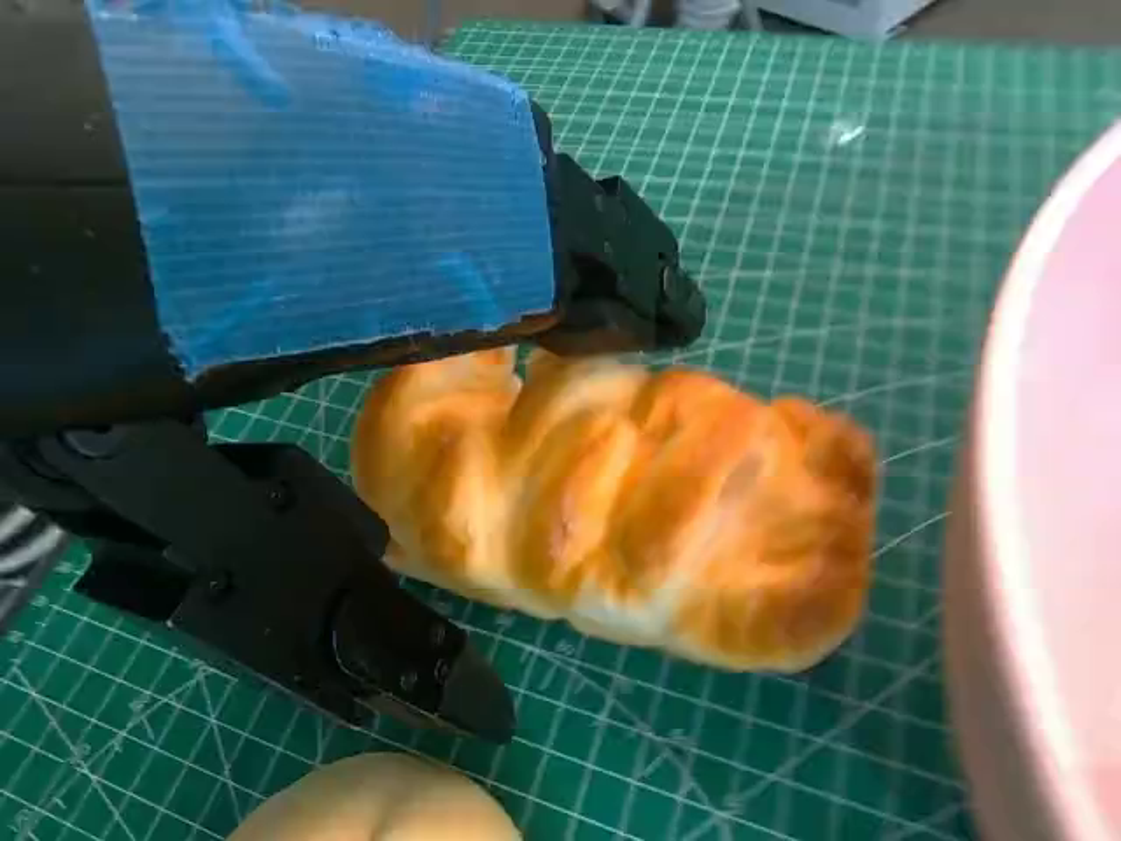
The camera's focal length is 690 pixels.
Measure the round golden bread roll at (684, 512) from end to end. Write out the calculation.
True size ≈ 11.0 cm
Edge pixels: (356, 431), (869, 559)
Size in the image = √((869 - 356)² + (559 - 431)²) = 529 px
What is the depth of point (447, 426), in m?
0.150
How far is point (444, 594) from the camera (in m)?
0.174
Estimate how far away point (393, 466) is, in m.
0.149
